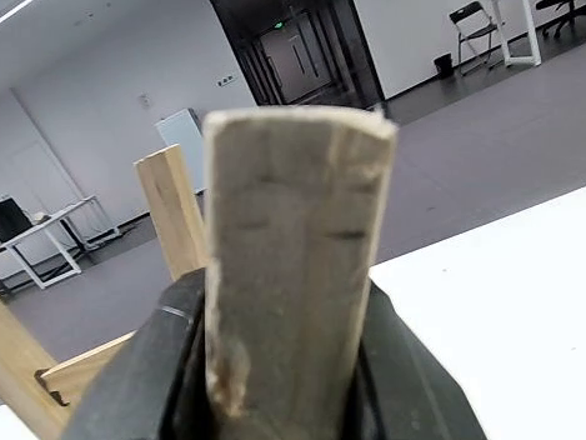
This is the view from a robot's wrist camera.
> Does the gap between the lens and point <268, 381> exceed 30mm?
yes
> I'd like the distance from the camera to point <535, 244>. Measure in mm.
357mm or so.
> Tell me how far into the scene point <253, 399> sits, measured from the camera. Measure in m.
Roughly 0.059m from the viewpoint.
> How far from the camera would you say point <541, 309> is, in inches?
It's 11.3in away.
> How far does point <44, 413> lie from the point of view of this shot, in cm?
20.5cm.
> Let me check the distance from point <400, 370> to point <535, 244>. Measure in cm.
The distance is about 36.4cm.
